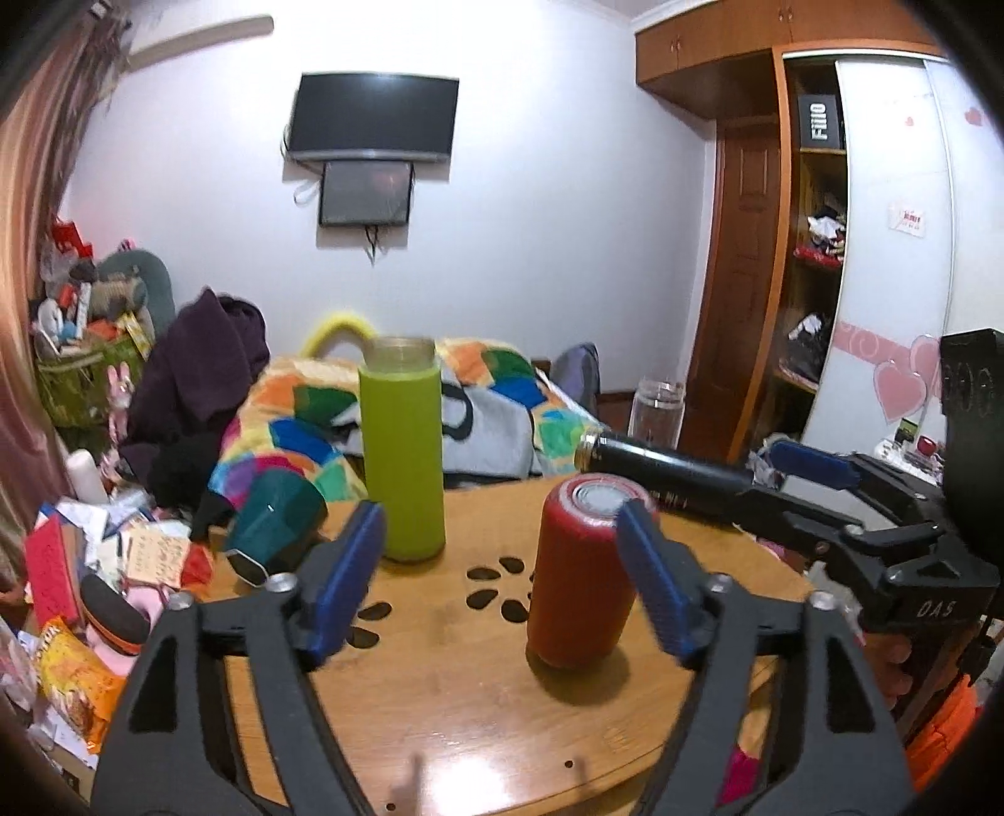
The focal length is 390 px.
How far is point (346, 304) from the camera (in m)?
1.638
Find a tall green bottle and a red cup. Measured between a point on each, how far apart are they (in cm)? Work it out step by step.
Tall green bottle: at (401, 452), depth ≈ 27.4 cm
Red cup: at (580, 575), depth ≈ 16.9 cm
Difference in the image plane ≈ 12.0 cm
Depth difference = 27.4 − 16.9 = 10.5 cm
Straight-line distance = √(difference in the image plane² + depth difference²) = √(12.0² + 10.5²) = 15.9 cm
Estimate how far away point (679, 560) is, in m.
0.083
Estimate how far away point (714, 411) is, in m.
2.334
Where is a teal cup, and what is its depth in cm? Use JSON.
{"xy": [272, 527], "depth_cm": 24.8}
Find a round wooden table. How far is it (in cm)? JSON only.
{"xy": [452, 690], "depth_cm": 19.0}
